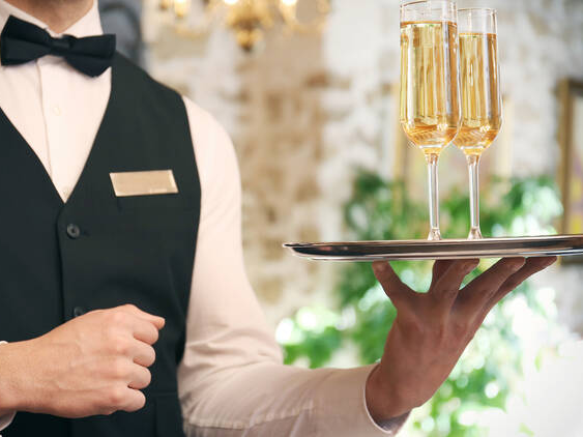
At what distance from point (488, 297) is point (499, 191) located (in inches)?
152

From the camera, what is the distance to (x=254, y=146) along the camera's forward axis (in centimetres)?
422

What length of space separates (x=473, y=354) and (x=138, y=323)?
10.2ft

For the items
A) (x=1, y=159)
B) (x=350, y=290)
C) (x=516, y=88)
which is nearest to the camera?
(x=1, y=159)

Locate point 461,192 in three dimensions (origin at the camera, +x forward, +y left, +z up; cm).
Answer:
(477, -96, 15)

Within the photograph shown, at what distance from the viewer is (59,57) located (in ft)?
4.86

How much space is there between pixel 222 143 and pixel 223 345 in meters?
0.39

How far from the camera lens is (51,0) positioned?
1420 millimetres

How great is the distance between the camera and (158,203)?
1439 millimetres

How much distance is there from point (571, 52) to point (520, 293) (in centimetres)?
236

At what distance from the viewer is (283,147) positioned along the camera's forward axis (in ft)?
14.0

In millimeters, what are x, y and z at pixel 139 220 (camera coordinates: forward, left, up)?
(1401, 258, -3)

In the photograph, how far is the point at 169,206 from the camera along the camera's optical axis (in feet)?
4.76

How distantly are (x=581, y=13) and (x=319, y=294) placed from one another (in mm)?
3156

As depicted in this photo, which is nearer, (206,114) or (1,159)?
(1,159)

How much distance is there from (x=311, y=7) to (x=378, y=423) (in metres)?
2.94

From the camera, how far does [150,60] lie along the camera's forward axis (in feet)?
12.4

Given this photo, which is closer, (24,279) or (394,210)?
(24,279)

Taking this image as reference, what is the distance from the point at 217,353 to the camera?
1499 mm

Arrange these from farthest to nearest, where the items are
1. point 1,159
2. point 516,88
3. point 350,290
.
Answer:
point 516,88 > point 350,290 > point 1,159

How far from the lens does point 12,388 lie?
1078 mm

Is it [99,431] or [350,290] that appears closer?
[99,431]

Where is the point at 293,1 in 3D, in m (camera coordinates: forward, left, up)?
(3.59, -0.01, 0.93)
